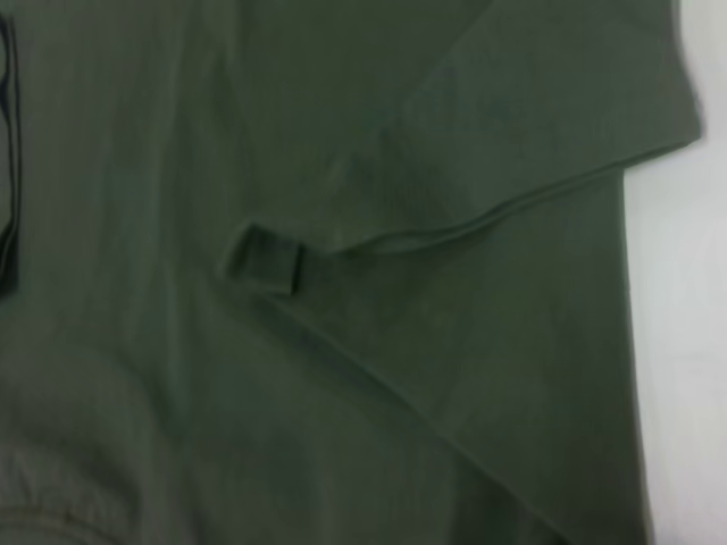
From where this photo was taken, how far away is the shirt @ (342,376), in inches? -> 9.8
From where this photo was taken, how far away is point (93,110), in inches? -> 13.9
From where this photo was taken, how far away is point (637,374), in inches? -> 8.1
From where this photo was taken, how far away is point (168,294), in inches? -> 11.8
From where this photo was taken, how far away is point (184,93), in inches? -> 12.8
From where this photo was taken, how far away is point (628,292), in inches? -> 8.3
